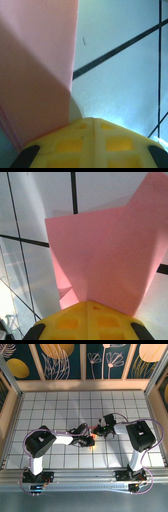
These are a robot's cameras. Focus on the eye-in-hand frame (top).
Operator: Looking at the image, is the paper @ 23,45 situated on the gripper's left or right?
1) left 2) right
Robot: 1) left
